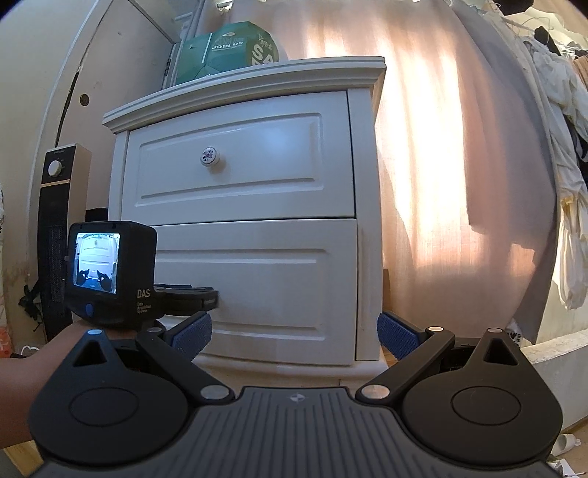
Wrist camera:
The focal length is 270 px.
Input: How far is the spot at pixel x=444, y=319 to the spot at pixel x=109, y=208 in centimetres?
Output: Looks like 93.6cm.
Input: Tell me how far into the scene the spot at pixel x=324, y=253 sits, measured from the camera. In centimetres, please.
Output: Roughly 33.7cm.
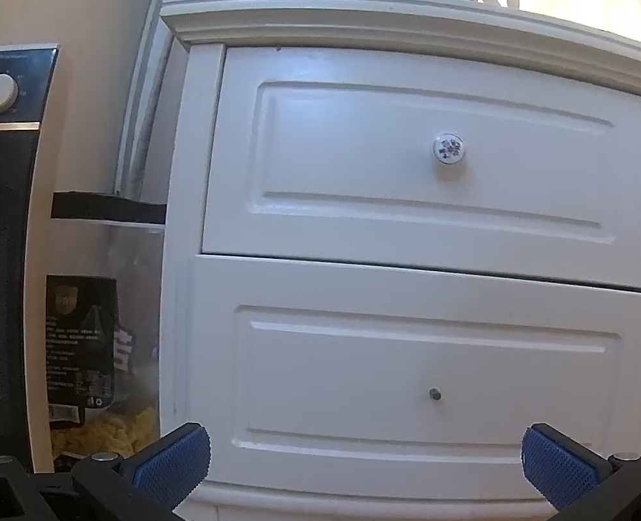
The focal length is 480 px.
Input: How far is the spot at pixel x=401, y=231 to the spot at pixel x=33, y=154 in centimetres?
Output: Looks like 35.8cm.
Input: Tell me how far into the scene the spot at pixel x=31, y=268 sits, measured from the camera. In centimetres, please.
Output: Roughly 42.2cm.
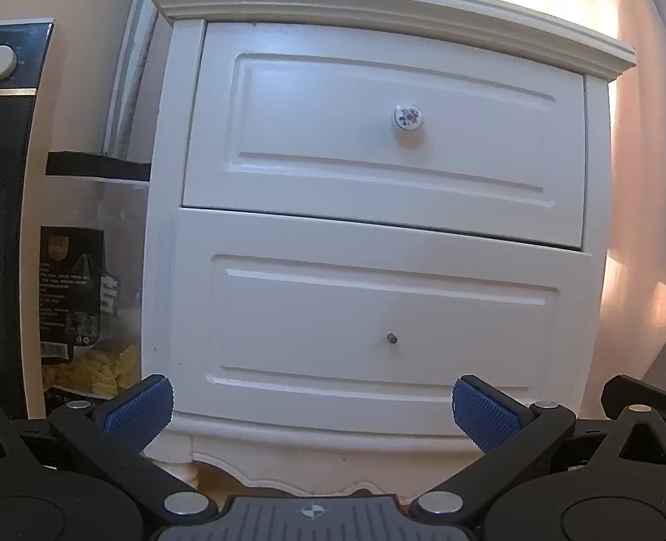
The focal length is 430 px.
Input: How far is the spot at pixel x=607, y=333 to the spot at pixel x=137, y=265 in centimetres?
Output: Looks like 100.3cm.
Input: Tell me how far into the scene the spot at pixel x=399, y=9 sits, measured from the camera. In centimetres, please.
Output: Roughly 34.6cm.
